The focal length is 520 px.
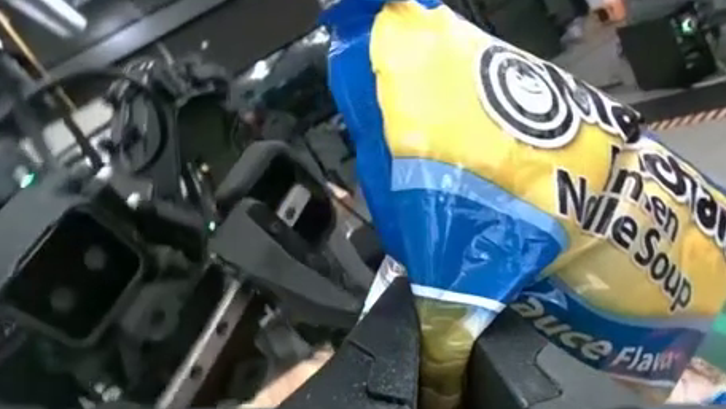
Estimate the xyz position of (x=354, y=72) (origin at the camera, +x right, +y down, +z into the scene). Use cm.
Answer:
(-0.1, -2.4, 9.8)

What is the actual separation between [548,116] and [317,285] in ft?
0.38

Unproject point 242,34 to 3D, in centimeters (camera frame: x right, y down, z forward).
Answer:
(-96.3, -137.3, 429.2)

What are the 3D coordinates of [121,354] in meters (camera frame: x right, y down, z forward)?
(-0.094, 0.059, 0.208)

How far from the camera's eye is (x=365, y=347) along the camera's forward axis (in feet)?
0.24

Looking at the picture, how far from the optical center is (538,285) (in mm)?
97

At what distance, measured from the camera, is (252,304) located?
0.734 ft

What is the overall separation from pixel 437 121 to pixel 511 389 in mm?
46

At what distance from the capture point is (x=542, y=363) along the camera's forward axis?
68 mm

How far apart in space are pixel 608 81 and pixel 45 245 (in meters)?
4.34

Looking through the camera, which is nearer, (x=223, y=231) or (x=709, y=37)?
(x=223, y=231)

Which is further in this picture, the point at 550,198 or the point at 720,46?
the point at 720,46

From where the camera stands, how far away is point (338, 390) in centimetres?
6.2

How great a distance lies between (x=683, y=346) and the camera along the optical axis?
0.356 feet

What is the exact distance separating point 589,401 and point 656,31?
3.66 metres

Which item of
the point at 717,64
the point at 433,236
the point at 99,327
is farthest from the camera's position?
the point at 717,64

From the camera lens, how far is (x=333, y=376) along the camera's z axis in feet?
0.22

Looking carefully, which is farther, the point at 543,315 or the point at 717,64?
the point at 717,64

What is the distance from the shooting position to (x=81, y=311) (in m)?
0.20

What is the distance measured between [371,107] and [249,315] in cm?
15.1

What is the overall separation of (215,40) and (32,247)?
173.28 inches

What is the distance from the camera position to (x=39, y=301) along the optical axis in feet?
0.63

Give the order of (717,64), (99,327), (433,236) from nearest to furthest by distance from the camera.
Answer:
(433,236), (99,327), (717,64)
